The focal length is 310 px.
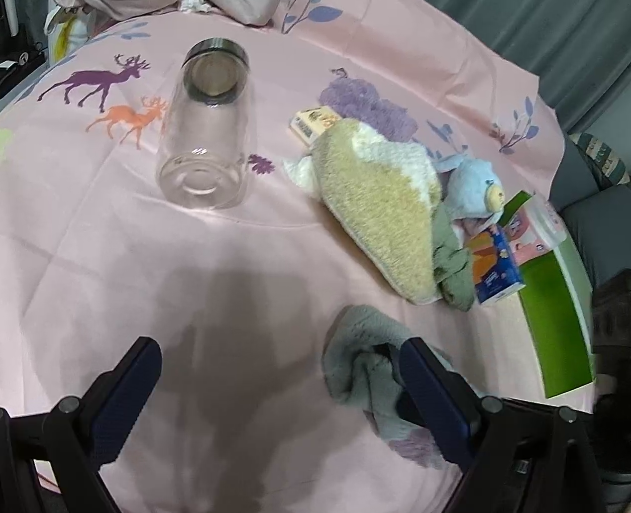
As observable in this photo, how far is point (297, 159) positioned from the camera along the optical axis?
270mm

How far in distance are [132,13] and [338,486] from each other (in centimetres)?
59.1

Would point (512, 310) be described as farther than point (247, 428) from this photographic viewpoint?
Yes

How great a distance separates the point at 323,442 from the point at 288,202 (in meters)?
0.175

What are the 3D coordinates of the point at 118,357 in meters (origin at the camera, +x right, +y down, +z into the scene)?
(-0.100, 0.053, 0.127)

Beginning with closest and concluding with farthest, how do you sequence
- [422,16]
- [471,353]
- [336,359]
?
1. [336,359]
2. [471,353]
3. [422,16]

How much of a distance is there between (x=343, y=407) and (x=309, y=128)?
0.783ft

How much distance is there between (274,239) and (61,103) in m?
0.232

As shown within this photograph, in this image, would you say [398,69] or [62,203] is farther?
[398,69]

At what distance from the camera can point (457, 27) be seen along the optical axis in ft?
1.614

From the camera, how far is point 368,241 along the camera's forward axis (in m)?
0.201

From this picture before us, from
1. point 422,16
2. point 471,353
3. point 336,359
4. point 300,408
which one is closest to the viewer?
point 300,408

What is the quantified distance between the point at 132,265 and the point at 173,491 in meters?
0.129

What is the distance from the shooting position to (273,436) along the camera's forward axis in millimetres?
147

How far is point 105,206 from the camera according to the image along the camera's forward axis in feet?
0.532

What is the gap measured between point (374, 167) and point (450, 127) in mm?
446

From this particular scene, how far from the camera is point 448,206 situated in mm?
301

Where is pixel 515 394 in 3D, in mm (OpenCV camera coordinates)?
(217, 144, 249)

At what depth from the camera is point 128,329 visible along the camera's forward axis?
0.450 feet

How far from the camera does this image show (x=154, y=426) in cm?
12.0

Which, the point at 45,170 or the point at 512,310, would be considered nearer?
the point at 45,170

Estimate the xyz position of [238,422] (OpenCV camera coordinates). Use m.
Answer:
(-0.039, 0.089, 0.142)

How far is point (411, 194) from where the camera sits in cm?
18.8
